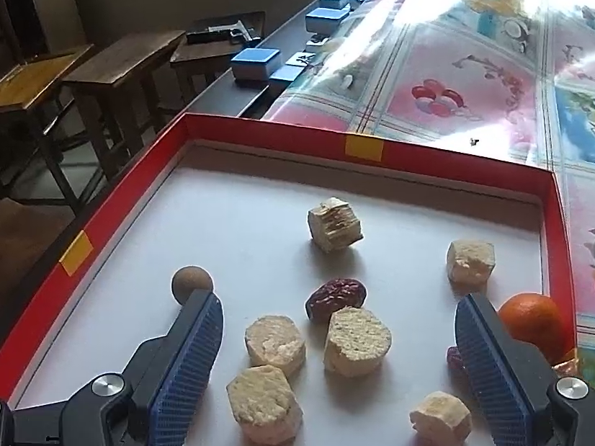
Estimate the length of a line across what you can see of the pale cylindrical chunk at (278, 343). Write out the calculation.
Real size ≈ 2.8 cm
Edge pixels: (245, 333), (305, 352)
Size in the image = √((305 − 245)² + (352 − 333)²) = 63 px
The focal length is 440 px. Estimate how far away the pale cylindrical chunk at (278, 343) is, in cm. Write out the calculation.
Distance from the camera = focal length × real size ÷ size in the image = 440 × 2.8 ÷ 63 = 19.6 cm
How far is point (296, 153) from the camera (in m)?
0.306
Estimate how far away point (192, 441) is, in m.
0.168
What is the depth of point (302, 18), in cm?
52.6
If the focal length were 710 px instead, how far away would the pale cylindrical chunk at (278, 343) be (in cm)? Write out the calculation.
Distance from the camera = focal length × real size ÷ size in the image = 710 × 2.8 ÷ 63 = 31.6 cm
